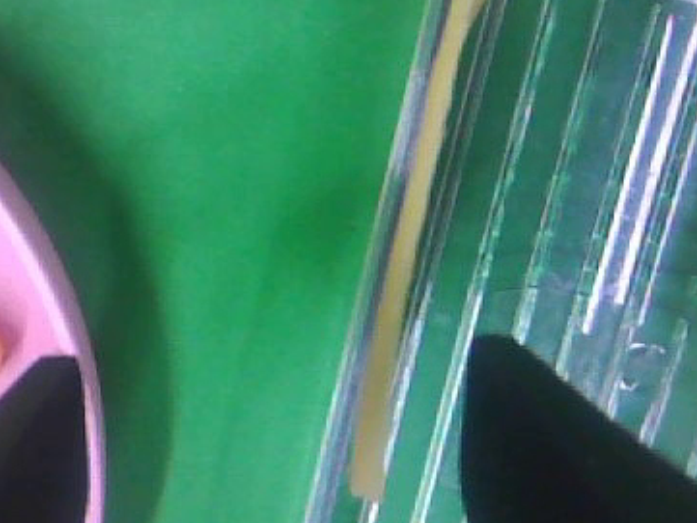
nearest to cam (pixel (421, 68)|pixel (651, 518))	Pixel (651, 518)
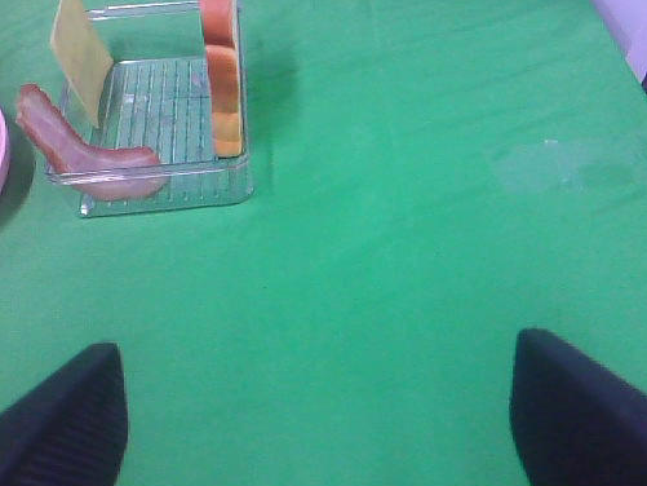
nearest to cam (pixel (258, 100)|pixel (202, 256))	Pixel (202, 256)
